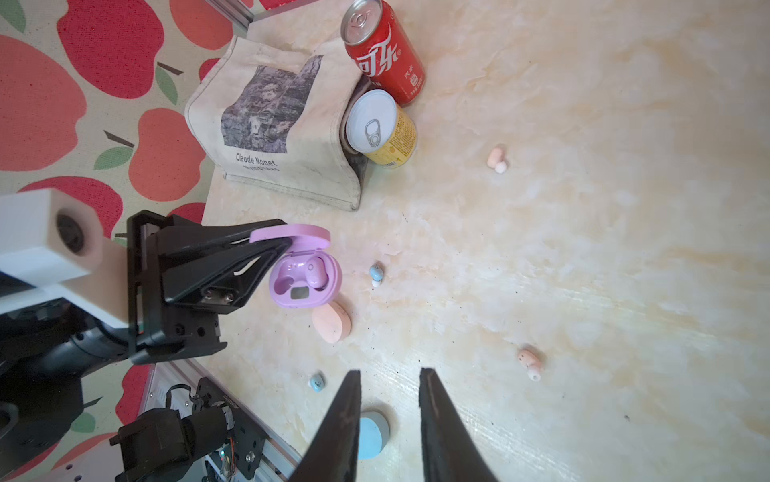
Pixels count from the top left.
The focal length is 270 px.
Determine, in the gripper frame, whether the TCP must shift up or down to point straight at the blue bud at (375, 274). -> down
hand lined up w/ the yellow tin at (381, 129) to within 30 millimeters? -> No
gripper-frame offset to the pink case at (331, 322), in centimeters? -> 7.8 to the left, then 17.9 down, then 21.5 forward
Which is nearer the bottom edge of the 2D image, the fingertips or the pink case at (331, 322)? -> The fingertips
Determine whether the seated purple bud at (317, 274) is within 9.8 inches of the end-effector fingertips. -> Yes
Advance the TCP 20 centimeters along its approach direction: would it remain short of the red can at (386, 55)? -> Yes
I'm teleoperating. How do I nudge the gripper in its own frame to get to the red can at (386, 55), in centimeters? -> 0.4 to the left, then 11.8 up, then 28.8 forward
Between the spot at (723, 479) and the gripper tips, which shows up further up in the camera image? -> The gripper tips
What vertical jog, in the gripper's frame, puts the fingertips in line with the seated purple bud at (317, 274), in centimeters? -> 2.1 down
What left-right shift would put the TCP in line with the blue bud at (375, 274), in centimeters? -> 1.7 to the left
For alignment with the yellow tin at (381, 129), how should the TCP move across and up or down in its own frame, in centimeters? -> 0.9 to the left, then 4.6 up
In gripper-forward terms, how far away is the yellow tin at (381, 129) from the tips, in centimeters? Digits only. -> 28.3
